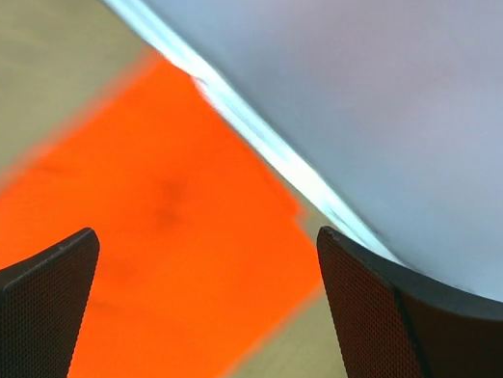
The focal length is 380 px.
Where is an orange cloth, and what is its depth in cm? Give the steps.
Position in the image: (208, 260)
Endpoints: (38, 156), (225, 370)
Size in the image = √((225 − 38)² + (370 − 156)²) = 284 px
Actual size ≈ 23.3 cm
Depth = focal length × actual size ÷ size in the image = 380 × 23.3 ÷ 284 = 31.2 cm
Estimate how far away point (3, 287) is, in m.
0.09
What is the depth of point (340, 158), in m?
0.31
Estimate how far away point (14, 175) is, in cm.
29.6
